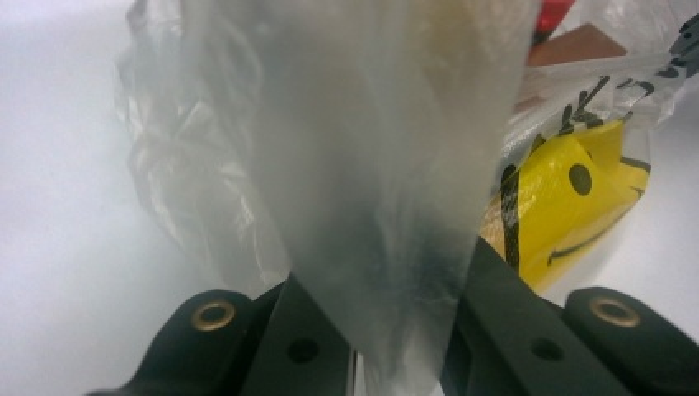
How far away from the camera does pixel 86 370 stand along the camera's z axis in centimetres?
12.0

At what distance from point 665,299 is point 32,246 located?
0.967ft

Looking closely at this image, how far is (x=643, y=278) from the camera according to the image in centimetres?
19.1

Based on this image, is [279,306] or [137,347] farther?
[137,347]

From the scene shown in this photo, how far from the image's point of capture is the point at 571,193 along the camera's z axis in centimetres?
13.0

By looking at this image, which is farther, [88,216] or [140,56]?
[140,56]

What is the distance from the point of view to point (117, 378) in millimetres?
120

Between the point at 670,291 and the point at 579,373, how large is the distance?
0.660 feet

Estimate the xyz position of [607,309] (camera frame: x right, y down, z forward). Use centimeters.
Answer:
(4.4, 1.9, 6.0)

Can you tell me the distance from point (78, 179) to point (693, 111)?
0.436 metres

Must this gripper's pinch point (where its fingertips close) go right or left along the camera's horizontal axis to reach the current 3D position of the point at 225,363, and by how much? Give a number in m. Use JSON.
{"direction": "left", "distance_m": 0.028}

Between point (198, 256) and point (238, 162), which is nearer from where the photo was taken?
point (198, 256)

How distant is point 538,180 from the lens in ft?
0.425

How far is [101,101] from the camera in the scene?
0.591ft

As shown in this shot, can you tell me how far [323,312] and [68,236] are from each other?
133 millimetres

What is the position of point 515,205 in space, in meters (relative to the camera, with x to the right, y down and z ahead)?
(0.059, 0.003, 0.125)

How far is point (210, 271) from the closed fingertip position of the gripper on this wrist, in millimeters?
72

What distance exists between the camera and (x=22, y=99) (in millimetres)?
171

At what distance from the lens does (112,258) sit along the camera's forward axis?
141 millimetres

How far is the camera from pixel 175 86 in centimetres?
18.8

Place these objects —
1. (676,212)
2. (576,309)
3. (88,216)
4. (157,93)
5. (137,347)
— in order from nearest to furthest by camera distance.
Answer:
(576,309)
(137,347)
(88,216)
(157,93)
(676,212)

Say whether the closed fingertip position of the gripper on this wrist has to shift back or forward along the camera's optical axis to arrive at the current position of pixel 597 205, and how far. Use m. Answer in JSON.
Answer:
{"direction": "forward", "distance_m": 0.021}

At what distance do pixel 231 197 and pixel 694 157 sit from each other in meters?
0.325

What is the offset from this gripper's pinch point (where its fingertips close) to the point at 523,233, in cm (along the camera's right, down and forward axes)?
(4.9, 0.6, 0.9)

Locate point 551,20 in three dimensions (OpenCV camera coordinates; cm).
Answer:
(10.4, -9.0, 18.1)

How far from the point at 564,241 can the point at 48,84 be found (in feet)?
0.809

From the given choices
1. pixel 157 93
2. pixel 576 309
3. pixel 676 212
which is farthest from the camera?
pixel 676 212
